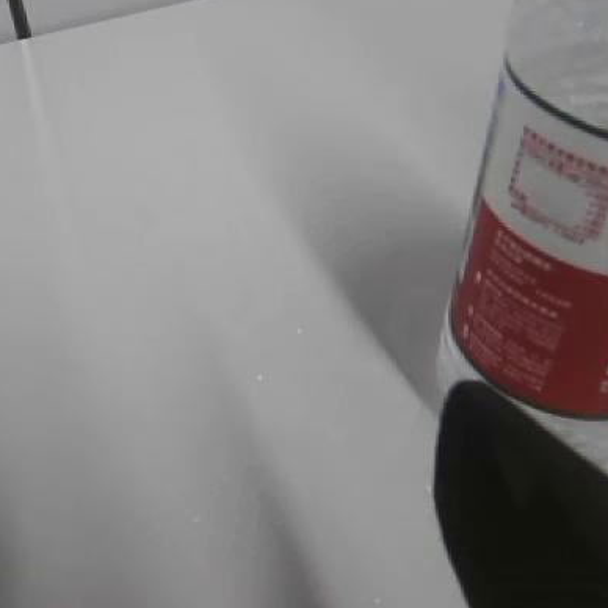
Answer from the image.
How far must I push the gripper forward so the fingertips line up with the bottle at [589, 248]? Roughly 5.0 centimetres ahead of the tips.
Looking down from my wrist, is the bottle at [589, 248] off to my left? No.
